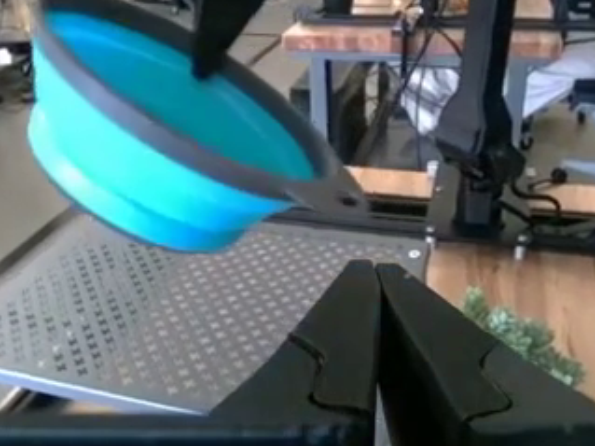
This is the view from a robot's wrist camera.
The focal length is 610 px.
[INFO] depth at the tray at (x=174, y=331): 43.4 centimeters
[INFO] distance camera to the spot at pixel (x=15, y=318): 45.1 centimeters
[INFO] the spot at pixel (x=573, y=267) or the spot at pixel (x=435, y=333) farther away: the spot at pixel (x=573, y=267)
